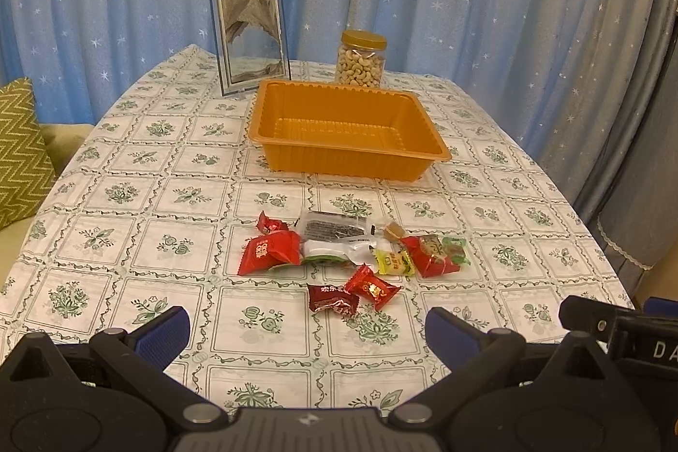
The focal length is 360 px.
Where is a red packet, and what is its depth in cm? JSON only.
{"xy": [364, 284], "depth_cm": 34.2}
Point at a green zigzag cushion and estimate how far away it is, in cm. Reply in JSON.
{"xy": [12, 185], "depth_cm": 73.5}
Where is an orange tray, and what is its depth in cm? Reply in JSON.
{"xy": [310, 126], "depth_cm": 59.5}
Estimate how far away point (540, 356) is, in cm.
7.8
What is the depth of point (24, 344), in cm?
7.0
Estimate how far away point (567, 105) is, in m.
1.08
